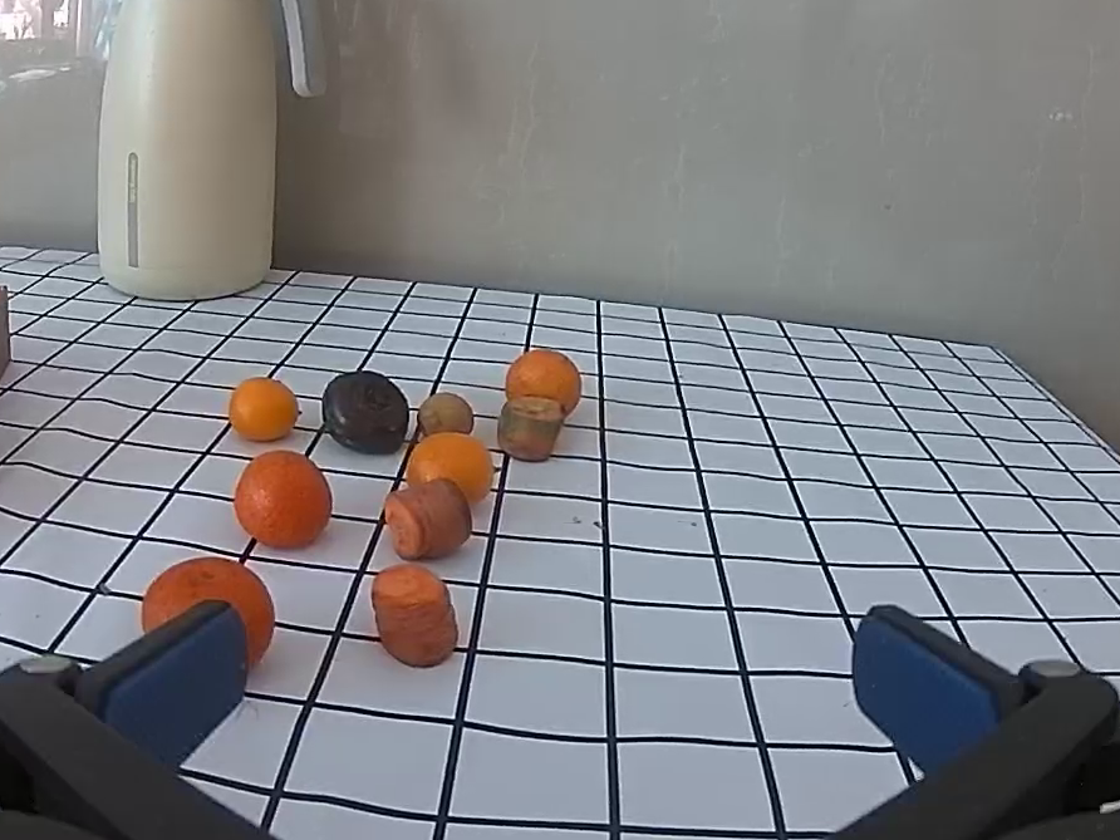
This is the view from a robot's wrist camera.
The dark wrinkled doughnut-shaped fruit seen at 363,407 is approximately 4.2 centimeters in width.
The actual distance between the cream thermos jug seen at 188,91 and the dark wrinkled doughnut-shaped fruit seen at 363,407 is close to 29.5 centimeters.
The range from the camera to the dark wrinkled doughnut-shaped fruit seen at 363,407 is 43.8 centimeters.
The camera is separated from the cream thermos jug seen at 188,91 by 57.6 centimeters.
